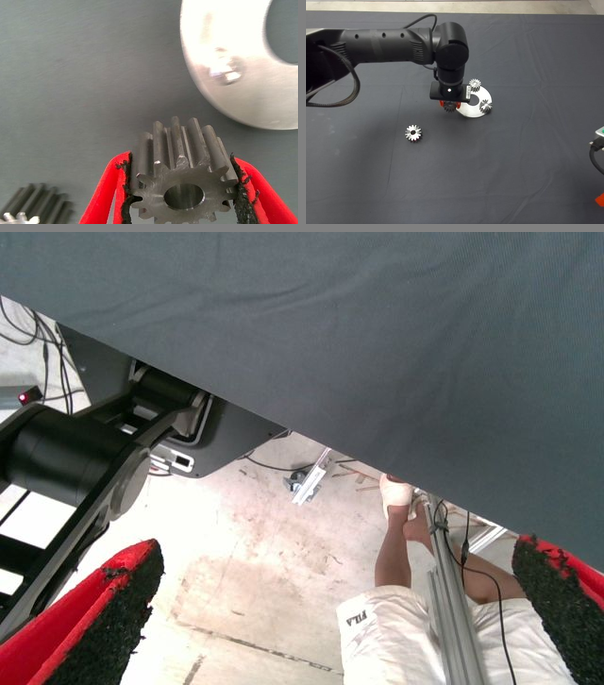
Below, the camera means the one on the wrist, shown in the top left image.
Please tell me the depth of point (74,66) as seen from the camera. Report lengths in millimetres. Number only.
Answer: 144
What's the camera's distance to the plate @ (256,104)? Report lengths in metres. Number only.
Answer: 0.141
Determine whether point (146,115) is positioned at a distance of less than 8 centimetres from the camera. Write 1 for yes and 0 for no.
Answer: 0
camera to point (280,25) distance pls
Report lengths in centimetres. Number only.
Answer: 12.5
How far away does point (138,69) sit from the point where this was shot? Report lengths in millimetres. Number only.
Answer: 142
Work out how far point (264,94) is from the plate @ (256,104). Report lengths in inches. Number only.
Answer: 0.3
